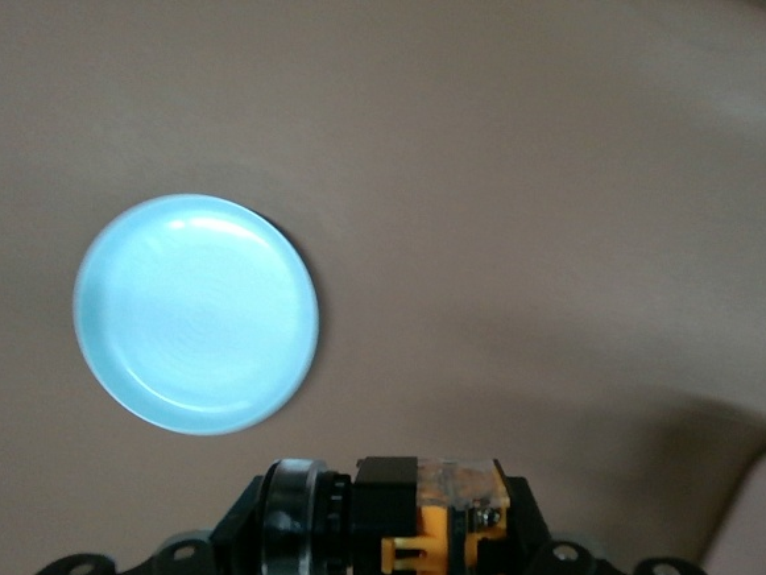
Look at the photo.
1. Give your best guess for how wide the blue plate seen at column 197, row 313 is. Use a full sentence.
Measured across, the blue plate seen at column 197, row 313 comes to 18.8 cm.
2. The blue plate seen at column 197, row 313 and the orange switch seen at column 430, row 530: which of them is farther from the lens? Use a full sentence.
Checking the blue plate seen at column 197, row 313 against the orange switch seen at column 430, row 530, the farther from the camera turns out to be the blue plate.
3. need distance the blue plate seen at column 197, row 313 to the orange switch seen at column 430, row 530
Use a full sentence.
distance from the blue plate seen at column 197, row 313 to the orange switch seen at column 430, row 530 is roughly 33.4 cm
